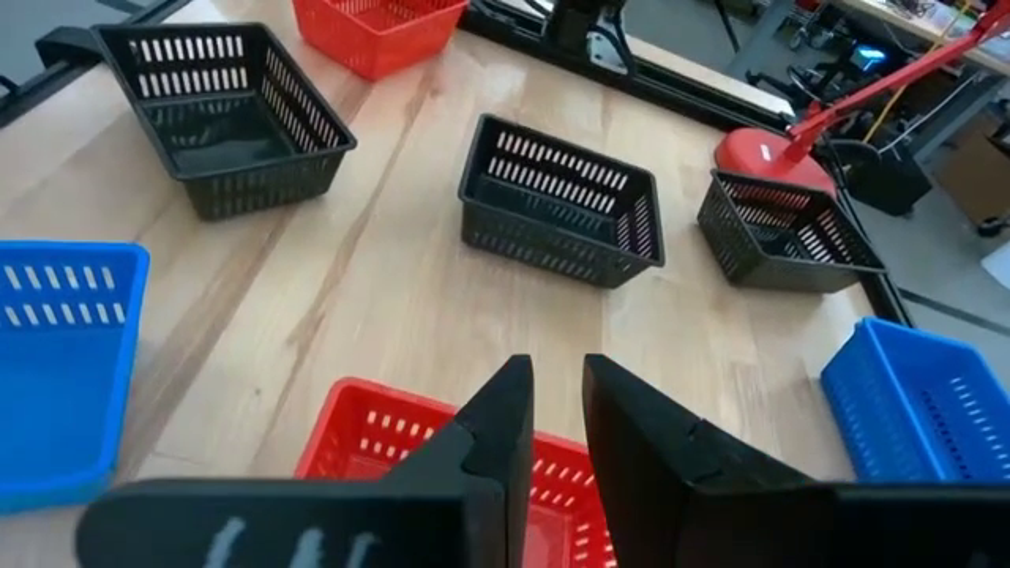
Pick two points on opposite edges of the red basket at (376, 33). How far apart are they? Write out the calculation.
Actual size ≈ 13.7 cm
Edges: (306, 40), (447, 40)
Size in pixels = 447 − 306 = 141 px
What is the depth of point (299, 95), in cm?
36.8
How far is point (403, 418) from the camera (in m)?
0.24
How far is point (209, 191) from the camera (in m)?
0.30
